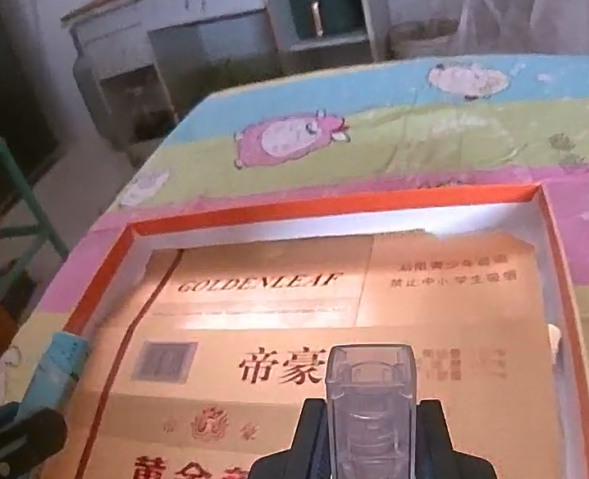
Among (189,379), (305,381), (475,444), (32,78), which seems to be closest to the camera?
(475,444)

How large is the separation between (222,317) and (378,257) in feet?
0.342

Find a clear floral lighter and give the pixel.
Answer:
(372, 476)

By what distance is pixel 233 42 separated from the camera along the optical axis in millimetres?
1989

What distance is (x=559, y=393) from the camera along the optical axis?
0.203 metres

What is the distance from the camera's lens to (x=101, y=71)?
192.3cm

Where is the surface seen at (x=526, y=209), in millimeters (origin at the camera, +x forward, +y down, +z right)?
(288, -20, 141)

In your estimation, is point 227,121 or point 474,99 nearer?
point 474,99

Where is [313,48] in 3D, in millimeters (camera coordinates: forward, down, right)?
(1726, -680, 51)

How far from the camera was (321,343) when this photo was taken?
271mm

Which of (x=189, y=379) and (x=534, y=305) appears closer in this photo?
(x=534, y=305)

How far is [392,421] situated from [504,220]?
0.740 feet

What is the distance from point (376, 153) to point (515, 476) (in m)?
0.296

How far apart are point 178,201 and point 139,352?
0.180m

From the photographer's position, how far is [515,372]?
22.0 centimetres

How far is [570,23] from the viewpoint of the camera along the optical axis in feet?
3.734

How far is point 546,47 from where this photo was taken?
4.102ft

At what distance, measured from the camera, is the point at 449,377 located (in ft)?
0.757
